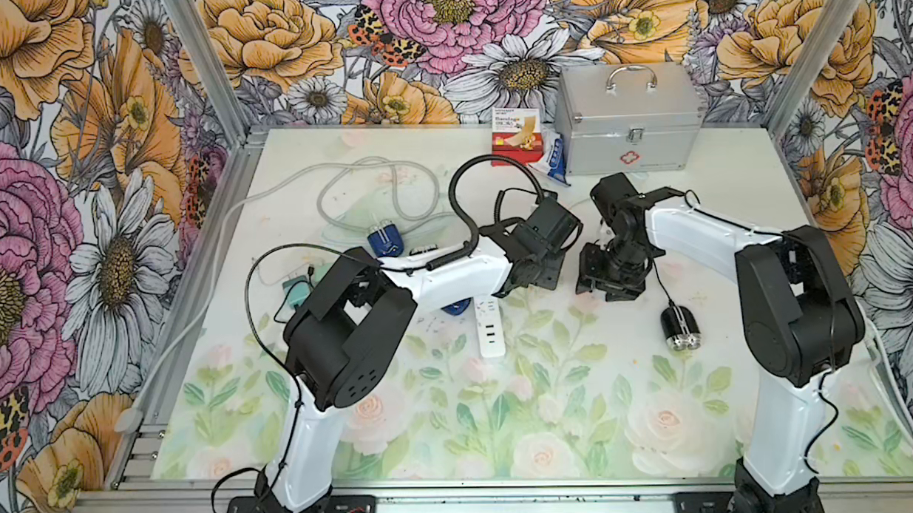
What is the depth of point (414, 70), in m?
1.162
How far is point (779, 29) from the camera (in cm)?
109.1
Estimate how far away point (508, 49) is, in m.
1.117
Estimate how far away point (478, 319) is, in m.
0.923
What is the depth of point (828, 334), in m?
0.530
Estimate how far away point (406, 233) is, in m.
1.067
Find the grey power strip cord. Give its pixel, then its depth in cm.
(290, 182), 114.3 cm
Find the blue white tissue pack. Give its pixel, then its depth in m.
(552, 164), 1.121 m
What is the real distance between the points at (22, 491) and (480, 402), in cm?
58.7
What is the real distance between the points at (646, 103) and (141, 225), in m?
0.918
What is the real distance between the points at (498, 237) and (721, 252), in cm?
25.8
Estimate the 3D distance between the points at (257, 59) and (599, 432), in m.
0.935
